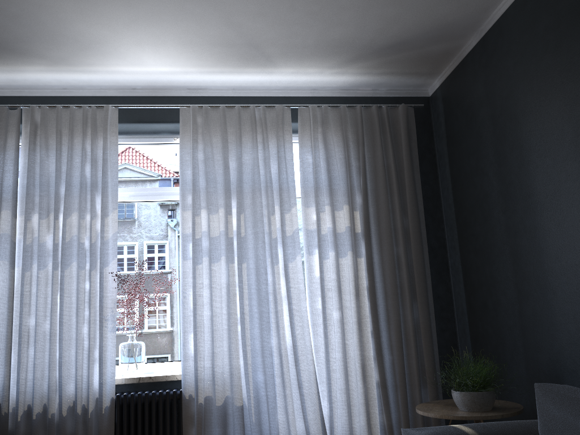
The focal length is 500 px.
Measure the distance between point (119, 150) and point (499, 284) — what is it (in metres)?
3.00

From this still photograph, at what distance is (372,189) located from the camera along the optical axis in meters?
3.82

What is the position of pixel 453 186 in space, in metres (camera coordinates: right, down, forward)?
(1.25, -0.30, 3.84)

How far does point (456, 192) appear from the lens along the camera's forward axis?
380cm

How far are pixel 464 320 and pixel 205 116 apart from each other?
8.03 feet

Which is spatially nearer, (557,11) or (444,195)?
(557,11)

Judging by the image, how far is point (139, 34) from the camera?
3.20 metres

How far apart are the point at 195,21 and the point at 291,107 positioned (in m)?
1.17

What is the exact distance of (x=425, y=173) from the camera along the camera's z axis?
4084mm

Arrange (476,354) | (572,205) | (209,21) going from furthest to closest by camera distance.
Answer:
(476,354), (209,21), (572,205)

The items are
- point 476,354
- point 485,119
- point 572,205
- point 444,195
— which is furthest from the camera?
point 444,195

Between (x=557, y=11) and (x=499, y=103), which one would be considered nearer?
(x=557, y=11)

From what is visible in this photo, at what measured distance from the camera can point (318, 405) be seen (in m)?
3.42

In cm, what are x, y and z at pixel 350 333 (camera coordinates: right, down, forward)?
(43, 76, 354)

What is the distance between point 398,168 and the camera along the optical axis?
154 inches

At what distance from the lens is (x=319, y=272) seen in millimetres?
3607

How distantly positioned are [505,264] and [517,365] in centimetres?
62

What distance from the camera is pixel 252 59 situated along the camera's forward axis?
11.8 feet

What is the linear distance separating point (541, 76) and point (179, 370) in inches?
121

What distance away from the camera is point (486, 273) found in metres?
3.41

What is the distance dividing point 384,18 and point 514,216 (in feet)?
4.84

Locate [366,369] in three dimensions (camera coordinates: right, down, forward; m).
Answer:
(0.54, 1.00, 3.51)

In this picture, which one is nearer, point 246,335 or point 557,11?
point 557,11
